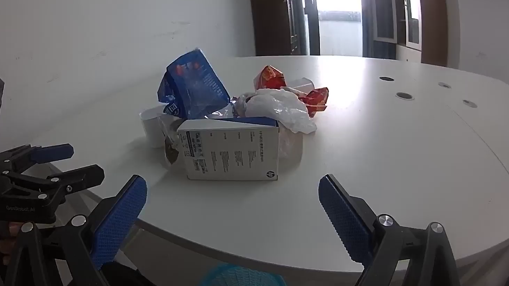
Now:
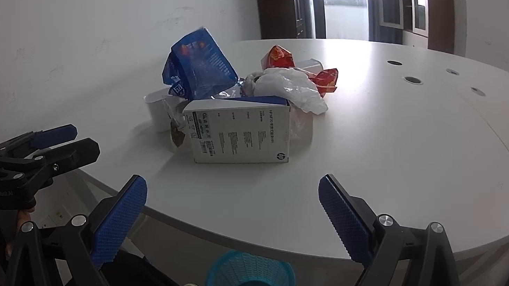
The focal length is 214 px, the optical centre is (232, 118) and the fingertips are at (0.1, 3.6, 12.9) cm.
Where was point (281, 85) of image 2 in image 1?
[271, 106]
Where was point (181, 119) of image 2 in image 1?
[175, 137]
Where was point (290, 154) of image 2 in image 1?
[280, 172]
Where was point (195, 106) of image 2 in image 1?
[188, 125]
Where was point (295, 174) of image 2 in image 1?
[285, 190]
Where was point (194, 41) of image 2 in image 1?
[189, 62]
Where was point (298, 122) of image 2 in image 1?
[287, 141]
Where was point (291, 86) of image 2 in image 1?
[281, 107]
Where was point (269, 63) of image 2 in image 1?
[261, 83]
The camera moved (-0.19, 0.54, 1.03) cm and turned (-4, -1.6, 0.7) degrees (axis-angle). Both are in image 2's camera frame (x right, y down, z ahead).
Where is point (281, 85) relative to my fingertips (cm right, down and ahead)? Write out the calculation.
Match in image 1: (271, 106)
Lens distortion: small
Corrected for the turn = (271, 106) rotated by (4, 1.6, -0.7) degrees = (277, 90)
Shift in y = 90 - 85 = 5 px, too small to triangulate
Depth by eye ≈ 23.6 cm
Right of the camera ≈ 5.5 cm
Down from the camera ≈ -3.8 cm
From the fingertips = (right, down, depth) - fingertips = (5.5, -3.8, 23.6) - (0.1, 3.6, 12.9) = (5.4, -7.4, 10.7) cm
Would the fingertips close on that exact spot? no
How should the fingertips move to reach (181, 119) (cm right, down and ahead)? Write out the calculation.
Match in image 1: (175, 137)
Lens distortion: small
Corrected for the turn = (175, 137) rotated by (4, 1.6, -0.7) degrees = (182, 123)
Shift in y = 123 - 119 = 4 px, too small to triangulate
Depth by eye ≈ 28.3 cm
Right of the camera ≈ -6.9 cm
Down from the camera ≈ 0.2 cm
From the fingertips = (right, down, depth) - fingertips = (-6.9, 0.2, 28.3) - (0.1, 3.6, 12.9) = (-7.0, -3.4, 15.4) cm
Would the fingertips close on that exact spot? no
